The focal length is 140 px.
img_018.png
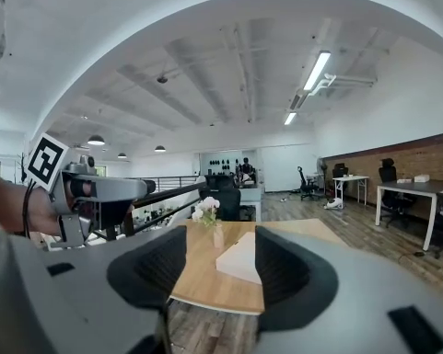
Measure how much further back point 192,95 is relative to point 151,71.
1.32 metres
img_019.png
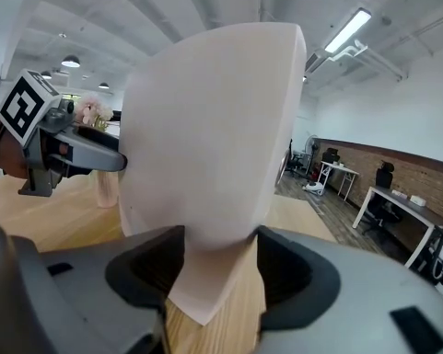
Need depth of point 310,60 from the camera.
2.00 metres
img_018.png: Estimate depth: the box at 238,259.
0.56 metres
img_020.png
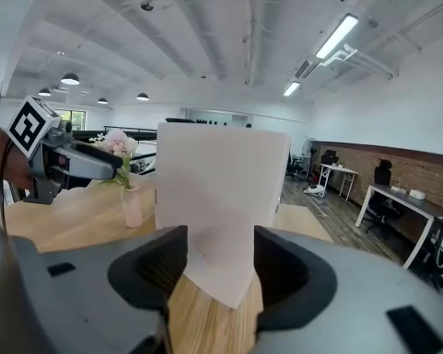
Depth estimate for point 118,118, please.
5.63 metres
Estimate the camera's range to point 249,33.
1.95 metres
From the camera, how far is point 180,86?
5.03 metres
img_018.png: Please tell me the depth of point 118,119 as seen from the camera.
4.60 metres
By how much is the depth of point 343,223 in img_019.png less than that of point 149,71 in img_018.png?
0.75 metres
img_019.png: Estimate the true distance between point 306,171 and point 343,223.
3.20 metres
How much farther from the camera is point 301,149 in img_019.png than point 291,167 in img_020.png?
1.07 metres
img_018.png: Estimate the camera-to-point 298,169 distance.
4.50 metres
